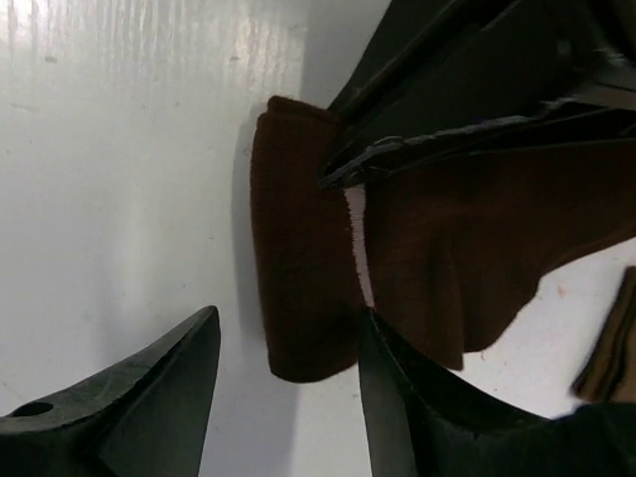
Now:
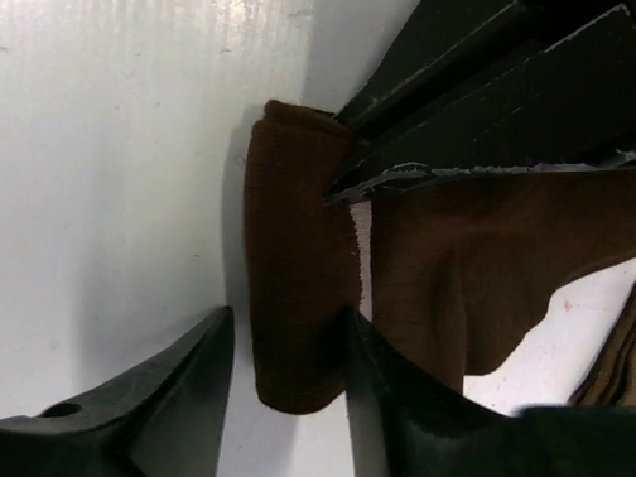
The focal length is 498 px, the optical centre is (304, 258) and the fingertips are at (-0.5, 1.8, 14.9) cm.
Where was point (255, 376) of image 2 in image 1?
[268, 349]
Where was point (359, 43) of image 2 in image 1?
[348, 49]
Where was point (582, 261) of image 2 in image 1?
[569, 245]
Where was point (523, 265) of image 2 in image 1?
[511, 247]
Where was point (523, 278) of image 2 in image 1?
[512, 259]
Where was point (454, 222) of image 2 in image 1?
[444, 205]
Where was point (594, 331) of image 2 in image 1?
[590, 316]
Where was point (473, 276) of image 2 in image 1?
[465, 256]
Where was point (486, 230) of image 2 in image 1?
[474, 212]
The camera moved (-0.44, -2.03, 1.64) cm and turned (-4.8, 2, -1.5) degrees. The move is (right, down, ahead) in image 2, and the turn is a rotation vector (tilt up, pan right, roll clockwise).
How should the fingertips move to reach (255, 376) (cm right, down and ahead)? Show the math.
Same point in image 1: (268, 349)
Lens distortion: small
Corrected for the turn = (268, 349) rotated by (4.8, -2, 1.5) degrees = (249, 305)
Disparity in y = 305 − 376 = -71 px
Pixels from centre = 305 − 258 = 47 px
Depth = (focal length × move down − pixels from centre × move ahead) / disparity = (498 × (-2.03) − 47 × 1.64) / (-71) = (-1010.94 − 77.08) / (-71) = -1088.02 / (-71) = 15.3 cm
Right of the camera = (x − centre x) × depth / focal length = (255 − 304) × 15.3 / 498 = -1.5 cm
Down from the camera = (y − centre y) × depth / focal length = (376 − 258) × 15.3 / 498 = 3.6 cm
From the fingertips = (right, down, depth) − fingertips = (-1.5, 3.6, 15.3) − (-0.5, 1.8, 14.9) = (-1.0, 1.8, 0.4) cm
Would closing now pinch that exact spot? maybe
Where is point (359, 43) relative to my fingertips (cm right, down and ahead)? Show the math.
Same point in image 1: (348, 49)
Lens distortion: small
Corrected for the turn = (348, 49) rotated by (4.8, -2, 1.5) degrees = (338, 0)
Disparity in y = 0 − 43 = -43 px
Pixels from centre = 0 − 258 = -258 px
Depth = (focal length × move down − pixels from centre × move ahead) / disparity = (498 × (-2.03) − (-258) × 1.64) / (-43) = (-1010.94 − (-423.12)) / (-43) = -587.82 / (-43) = 13.7 cm
Right of the camera = (x − centre x) × depth / focal length = (359 − 304) × 13.7 / 498 = 1.5 cm
Down from the camera = (y − centre y) × depth / focal length = (43 − 258) × 13.7 / 498 = -5.9 cm
From the fingertips = (right, down, depth) − fingertips = (1.5, -5.9, 13.7) − (-0.5, 1.8, 14.9) = (2.0, -7.7, -1.2) cm
Would closing now pinch that exact spot? no
